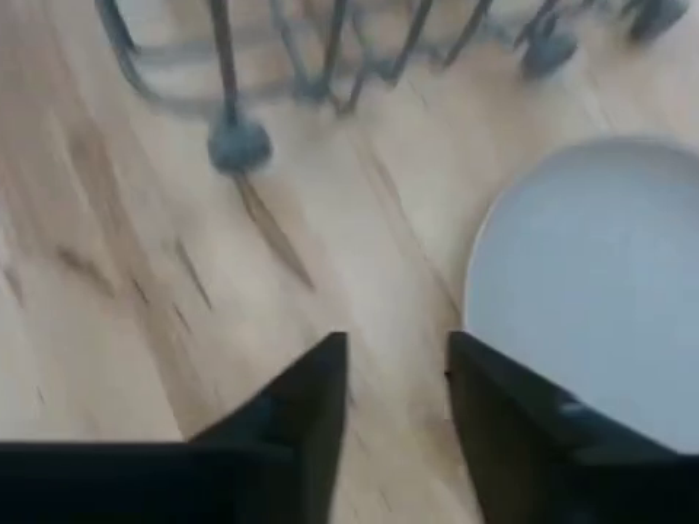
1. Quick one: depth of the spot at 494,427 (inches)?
3.0 in, roughly.
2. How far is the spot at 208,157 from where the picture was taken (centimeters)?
Maybe 22.4 cm.
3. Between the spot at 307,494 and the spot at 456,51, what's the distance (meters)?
roughly 0.245 m
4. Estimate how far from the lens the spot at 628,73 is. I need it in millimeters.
About 261 mm from the camera.
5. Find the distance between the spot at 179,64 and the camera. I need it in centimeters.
Somewhere near 23.3 cm.
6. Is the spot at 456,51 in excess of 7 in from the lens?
Yes.
